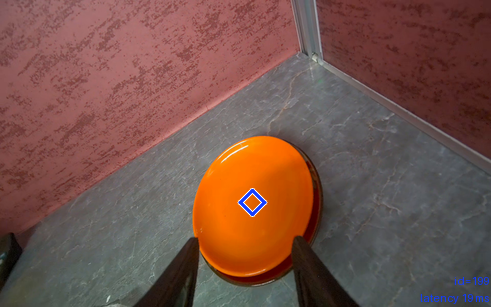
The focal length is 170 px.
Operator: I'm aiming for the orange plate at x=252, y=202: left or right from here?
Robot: right
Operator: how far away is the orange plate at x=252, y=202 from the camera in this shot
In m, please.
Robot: around 0.212 metres
